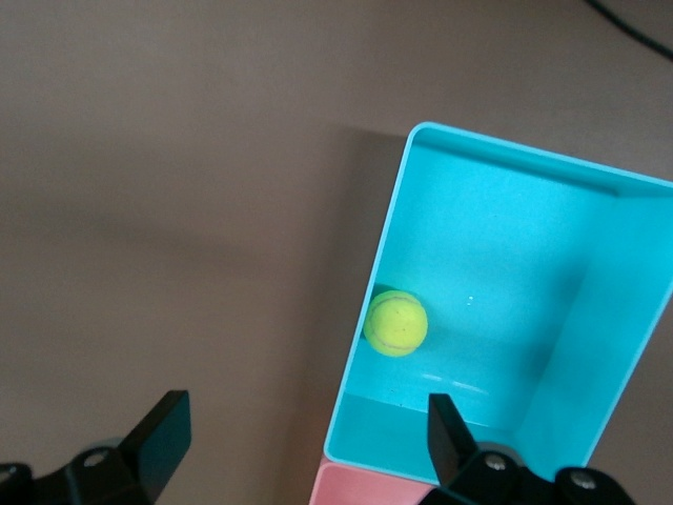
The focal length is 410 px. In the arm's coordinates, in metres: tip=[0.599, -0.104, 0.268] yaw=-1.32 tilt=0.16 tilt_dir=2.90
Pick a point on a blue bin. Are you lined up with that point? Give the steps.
Blue bin: pixel (533, 253)
Where the gripper would land: (346, 244)
Gap right in the picture: about 0.193 m
Gap up in the picture: about -0.008 m
Picture right, in the arm's axes = (cos(yaw), sin(yaw)) = (cos(-1.32), sin(-1.32)) = (0.248, -0.969)
Picture up, in the arm's axes = (-sin(yaw), cos(yaw)) = (0.969, 0.248)
Move = gap right * picture right + gap up * picture up = 0.193 * (0.248, -0.969) + (-0.008) * (0.969, 0.248) = (0.040, -0.189) m
Target = tip + move = (0.599, -0.104) + (0.040, -0.189) = (0.639, -0.293) m
Distance to move = sqrt(0.040^2 + (-0.189)^2) = 0.193 m
Lined up (within 0.02 m)? 0.193 >= 0.02, so no
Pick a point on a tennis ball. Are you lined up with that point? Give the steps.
Tennis ball: pixel (395, 320)
Where the gripper would land: (346, 244)
Gap right in the picture: about 0.049 m
Gap up in the picture: about -0.058 m
Picture right, in the arm's axes = (cos(yaw), sin(yaw)) = (cos(-1.32), sin(-1.32)) = (0.248, -0.969)
Picture up, in the arm's axes = (-sin(yaw), cos(yaw)) = (0.969, 0.248)
Move = gap right * picture right + gap up * picture up = 0.049 * (0.248, -0.969) + (-0.058) * (0.969, 0.248) = (-0.044, -0.062) m
Target = tip + move = (0.599, -0.104) + (-0.044, -0.062) = (0.555, -0.166) m
Distance to move = sqrt((-0.044)^2 + (-0.062)^2) = 0.076 m
Lined up (within 0.02 m)? 0.076 >= 0.02, so no
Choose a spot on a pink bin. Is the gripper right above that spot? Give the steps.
Pink bin: pixel (342, 484)
Where the gripper would land: (346, 244)
Gap right in the picture: about -0.006 m
Gap up in the picture: about -0.307 m
Picture right, in the arm's axes = (cos(yaw), sin(yaw)) = (cos(-1.32), sin(-1.32)) = (0.248, -0.969)
Picture up, in the arm's axes = (-sin(yaw), cos(yaw)) = (0.969, 0.248)
Move = gap right * picture right + gap up * picture up = -0.006 * (0.248, -0.969) + (-0.307) * (0.969, 0.248) = (-0.299, -0.070) m
Target = tip + move = (0.599, -0.104) + (-0.299, -0.070) = (0.300, -0.174) m
Distance to move = sqrt((-0.299)^2 + (-0.070)^2) = 0.307 m
Lined up (within 0.02 m)? 0.307 >= 0.02, so no
